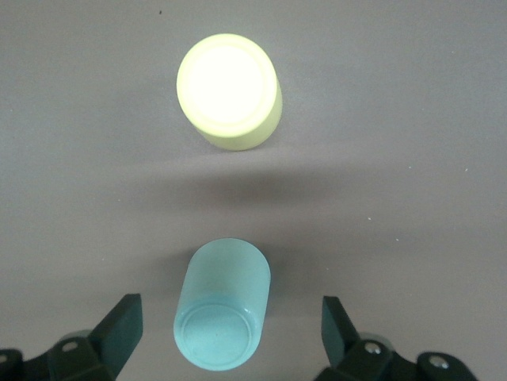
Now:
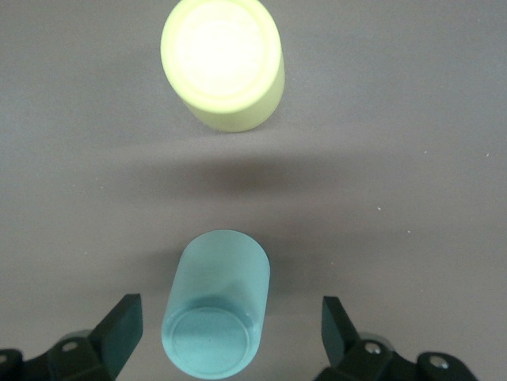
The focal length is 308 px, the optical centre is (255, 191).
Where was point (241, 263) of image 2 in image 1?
[244, 268]
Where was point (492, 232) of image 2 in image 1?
[474, 241]
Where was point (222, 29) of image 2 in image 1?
[227, 69]
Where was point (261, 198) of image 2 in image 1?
[261, 210]
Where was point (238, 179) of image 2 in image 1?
[241, 193]
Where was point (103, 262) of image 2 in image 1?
[118, 268]
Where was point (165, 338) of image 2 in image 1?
[177, 333]
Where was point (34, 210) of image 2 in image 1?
[58, 221]
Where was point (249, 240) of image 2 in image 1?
[251, 248]
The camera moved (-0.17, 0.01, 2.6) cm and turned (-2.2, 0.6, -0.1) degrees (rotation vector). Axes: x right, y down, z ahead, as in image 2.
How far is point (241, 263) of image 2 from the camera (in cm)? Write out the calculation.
Same point in image 1: (244, 268)
Lens distortion: small
With the camera's turn undone = (244, 268) rotated by (2.2, -0.6, 0.1) degrees = (241, 256)
Disparity in y = 256 - 263 = -7 px, too small to triangulate
Depth by eye ≈ 20.3 cm
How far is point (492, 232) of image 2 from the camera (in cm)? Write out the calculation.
Same point in image 1: (474, 241)
Lens distortion: small
With the camera's turn undone = (474, 241) rotated by (2.2, -0.6, 0.1) degrees = (468, 229)
Disparity in x = 468 - 492 = -24 px
Pixels from centre = 468 - 255 = 213 px
Depth = (focal length · move right - pixels from centre · move ahead) / disparity = (308 · (-0.17) - 213 · 2.6) / (-24) = (-52.36 - 553.8) / (-24) = -606.16 / (-24) = 25.3 cm
